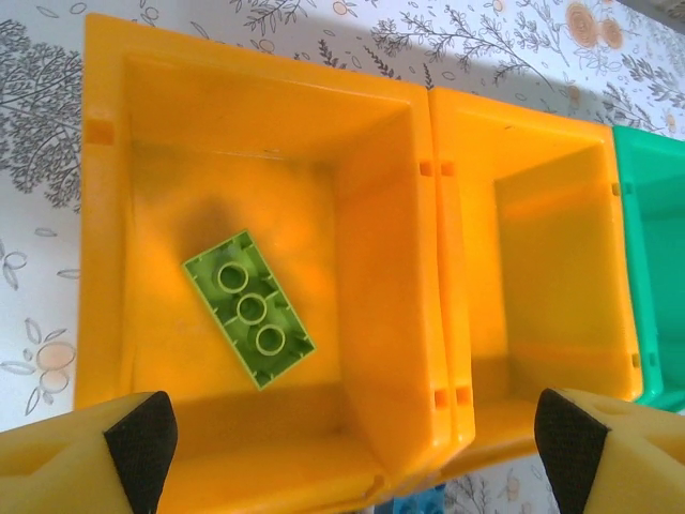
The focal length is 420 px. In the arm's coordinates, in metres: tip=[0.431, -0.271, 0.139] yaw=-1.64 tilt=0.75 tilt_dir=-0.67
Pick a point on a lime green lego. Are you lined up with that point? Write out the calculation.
Lime green lego: pixel (248, 308)
Going straight down, the gripper lands at: (245, 366)
Error right in the picture ≈ 0.000 m
Error up in the picture ≈ 0.026 m
Picture right, in the arm's axes = (cos(yaw), sin(yaw)) = (cos(-1.64), sin(-1.64)) = (-0.069, -0.998)
Picture up, in the arm's axes = (-sin(yaw), cos(yaw)) = (0.998, -0.069)
Move = error right * picture right + error up * picture up = 0.000 * (-0.069, -0.998) + 0.026 * (0.998, -0.069) = (0.026, -0.002) m
Goal = tip + move = (0.431, -0.271) + (0.026, -0.002) = (0.457, -0.273) m
Distance to move = sqrt(0.026^2 + (-0.002)^2) = 0.026 m
Lined up (within 0.02 m)? 0.026 >= 0.02, so no
